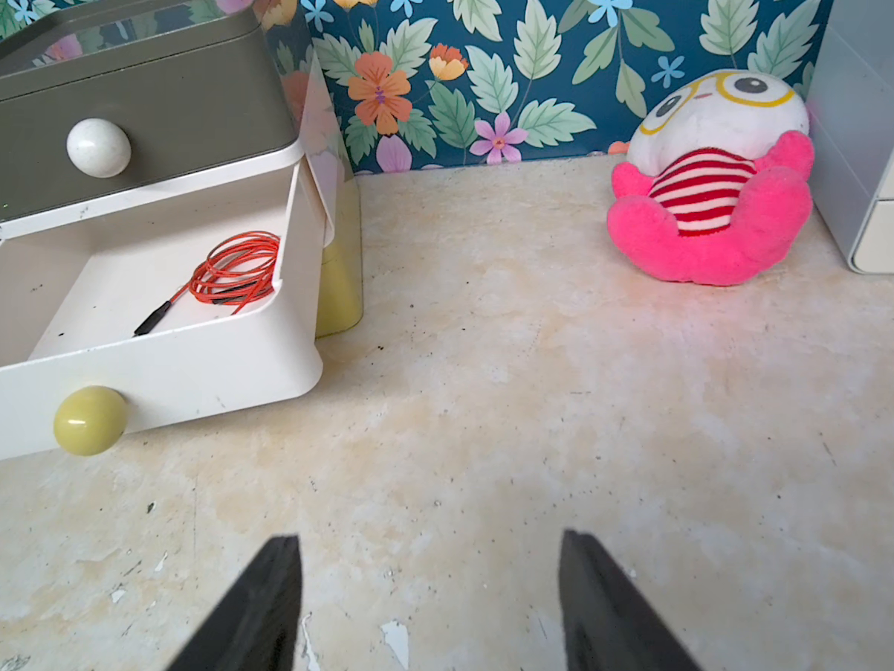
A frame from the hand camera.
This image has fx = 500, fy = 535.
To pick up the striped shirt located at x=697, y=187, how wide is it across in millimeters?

58 mm

